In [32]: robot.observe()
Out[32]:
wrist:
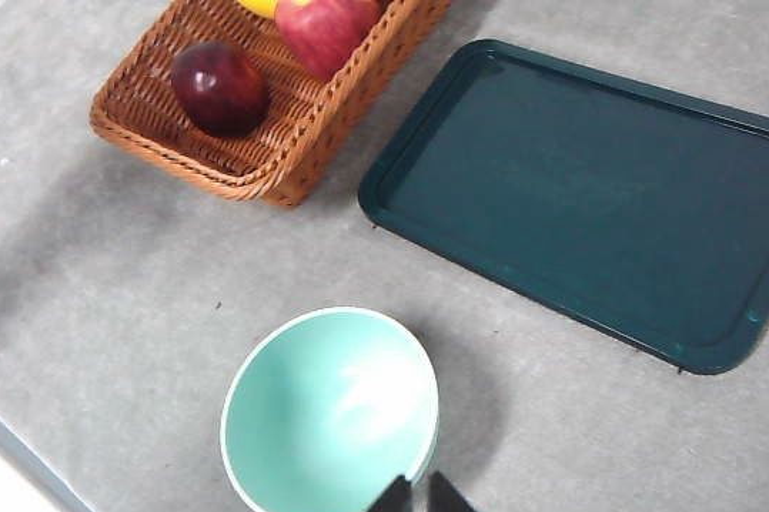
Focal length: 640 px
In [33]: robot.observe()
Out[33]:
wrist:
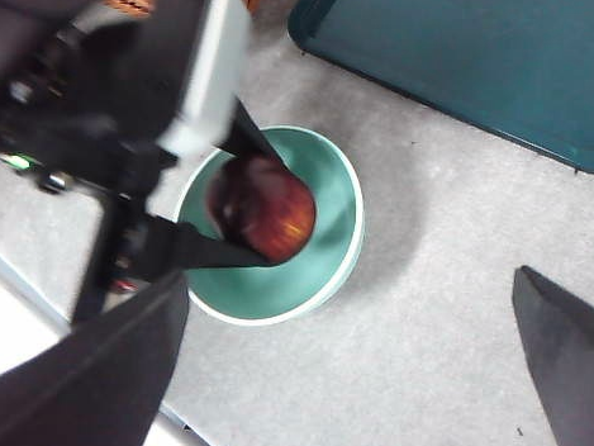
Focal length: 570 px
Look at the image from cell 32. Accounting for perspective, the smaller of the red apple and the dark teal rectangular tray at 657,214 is the red apple.
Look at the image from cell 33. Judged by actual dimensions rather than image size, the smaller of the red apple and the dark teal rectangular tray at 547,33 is the red apple.
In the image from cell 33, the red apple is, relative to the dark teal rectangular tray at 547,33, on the left.
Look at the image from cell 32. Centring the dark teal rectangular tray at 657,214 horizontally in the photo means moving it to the left.
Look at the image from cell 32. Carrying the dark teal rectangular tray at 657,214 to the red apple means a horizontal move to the left in the frame.
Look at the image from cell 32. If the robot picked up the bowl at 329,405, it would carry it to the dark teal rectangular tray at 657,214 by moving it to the right in the frame.
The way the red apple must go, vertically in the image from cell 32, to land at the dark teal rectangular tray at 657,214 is down.
